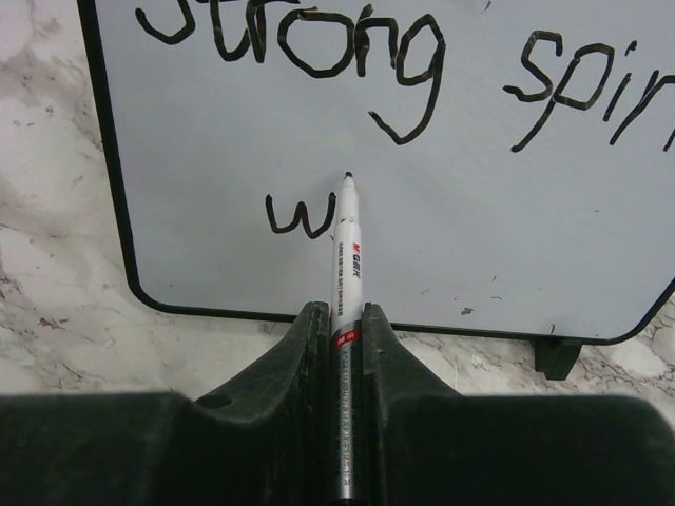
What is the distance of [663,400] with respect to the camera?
298mm

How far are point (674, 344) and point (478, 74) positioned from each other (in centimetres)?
26.8

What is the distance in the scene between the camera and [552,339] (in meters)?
0.275

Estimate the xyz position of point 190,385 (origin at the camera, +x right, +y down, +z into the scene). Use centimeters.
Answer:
(-8.2, 7.4, 26.1)

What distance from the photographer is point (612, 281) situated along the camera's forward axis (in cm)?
24.6

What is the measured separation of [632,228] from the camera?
22.3 centimetres

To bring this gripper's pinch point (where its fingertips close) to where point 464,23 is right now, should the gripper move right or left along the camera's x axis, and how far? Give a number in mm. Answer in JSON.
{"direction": "right", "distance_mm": 42}

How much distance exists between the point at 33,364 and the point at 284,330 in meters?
0.135

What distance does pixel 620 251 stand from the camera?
232 mm

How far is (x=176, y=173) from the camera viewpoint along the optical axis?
200 mm

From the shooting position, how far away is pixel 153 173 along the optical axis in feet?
0.655

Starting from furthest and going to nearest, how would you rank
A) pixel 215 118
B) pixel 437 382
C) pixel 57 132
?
pixel 57 132 > pixel 215 118 > pixel 437 382

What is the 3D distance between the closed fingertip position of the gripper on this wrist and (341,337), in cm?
4.0

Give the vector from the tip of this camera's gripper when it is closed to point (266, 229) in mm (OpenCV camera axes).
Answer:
(-37, -31, 71)

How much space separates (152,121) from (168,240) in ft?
0.196

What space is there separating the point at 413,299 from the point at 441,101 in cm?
11.1

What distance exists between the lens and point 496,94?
18.1cm

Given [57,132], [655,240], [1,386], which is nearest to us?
[655,240]

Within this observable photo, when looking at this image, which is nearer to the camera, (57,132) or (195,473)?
(195,473)

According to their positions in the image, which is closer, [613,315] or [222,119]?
[222,119]

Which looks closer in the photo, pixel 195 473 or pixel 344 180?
pixel 195 473

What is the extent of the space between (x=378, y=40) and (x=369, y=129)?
35 millimetres

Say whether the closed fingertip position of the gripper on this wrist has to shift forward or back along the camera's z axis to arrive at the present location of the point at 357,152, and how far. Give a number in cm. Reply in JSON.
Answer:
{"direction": "forward", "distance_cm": 4.7}

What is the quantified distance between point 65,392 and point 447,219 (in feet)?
0.728

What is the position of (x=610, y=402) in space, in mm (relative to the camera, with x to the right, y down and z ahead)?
(22, 12, 35)

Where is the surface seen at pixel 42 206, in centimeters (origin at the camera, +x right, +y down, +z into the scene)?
(-17.5, -2.8, 28.1)

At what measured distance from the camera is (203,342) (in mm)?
269
